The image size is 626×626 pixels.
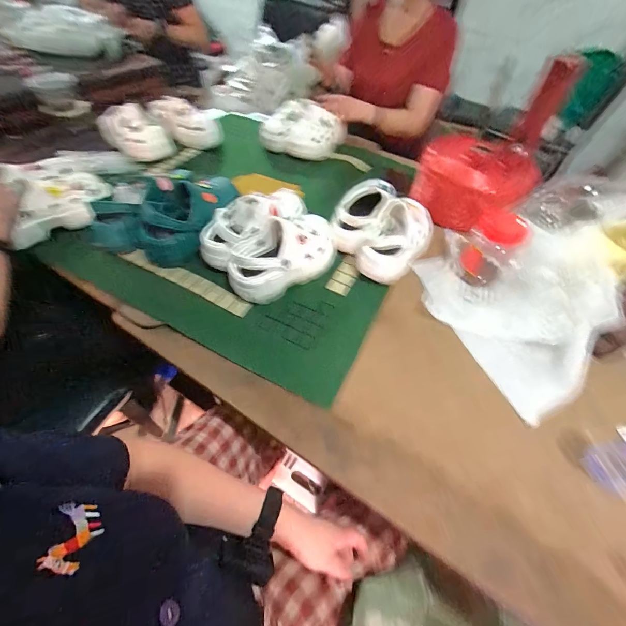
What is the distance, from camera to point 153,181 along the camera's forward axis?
2.181 feet

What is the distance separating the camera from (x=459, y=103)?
164.3 cm

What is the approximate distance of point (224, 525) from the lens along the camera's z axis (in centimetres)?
39.3

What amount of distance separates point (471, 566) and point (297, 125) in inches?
40.57

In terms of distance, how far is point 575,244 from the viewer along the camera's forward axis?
0.58m

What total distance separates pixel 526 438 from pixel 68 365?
0.85 meters

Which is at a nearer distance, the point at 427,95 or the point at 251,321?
the point at 251,321

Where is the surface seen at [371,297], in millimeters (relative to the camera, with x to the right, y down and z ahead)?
(119, -31, 631)

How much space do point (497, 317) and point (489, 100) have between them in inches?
78.80

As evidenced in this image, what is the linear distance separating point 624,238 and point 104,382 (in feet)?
3.64

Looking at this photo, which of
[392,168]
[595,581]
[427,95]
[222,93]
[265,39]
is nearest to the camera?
[595,581]

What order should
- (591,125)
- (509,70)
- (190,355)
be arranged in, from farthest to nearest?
1. (509,70)
2. (591,125)
3. (190,355)

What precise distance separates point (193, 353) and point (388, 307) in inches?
14.89

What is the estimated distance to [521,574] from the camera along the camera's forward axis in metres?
0.38

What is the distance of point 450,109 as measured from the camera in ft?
5.58

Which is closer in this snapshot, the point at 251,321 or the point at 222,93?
the point at 251,321

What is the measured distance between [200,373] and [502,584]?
0.50 m

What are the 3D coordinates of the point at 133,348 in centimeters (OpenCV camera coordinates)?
(-39.9, 7.9, 69.0)

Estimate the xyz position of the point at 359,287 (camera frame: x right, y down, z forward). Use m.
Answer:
(0.099, -0.054, 0.654)

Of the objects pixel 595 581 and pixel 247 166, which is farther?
pixel 247 166

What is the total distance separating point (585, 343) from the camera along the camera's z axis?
515 mm

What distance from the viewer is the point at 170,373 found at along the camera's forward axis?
0.76m

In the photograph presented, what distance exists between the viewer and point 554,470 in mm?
443
